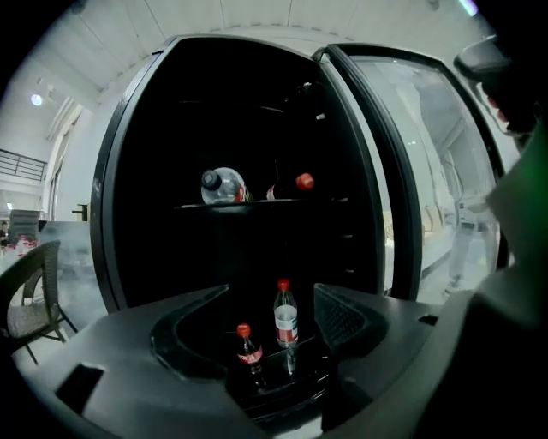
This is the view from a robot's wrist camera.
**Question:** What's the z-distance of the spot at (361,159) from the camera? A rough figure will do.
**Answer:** 18 cm.

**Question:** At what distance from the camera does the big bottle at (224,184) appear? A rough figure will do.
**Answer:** 23 cm.

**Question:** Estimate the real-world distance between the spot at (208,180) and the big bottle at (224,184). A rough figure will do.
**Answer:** 4 cm.

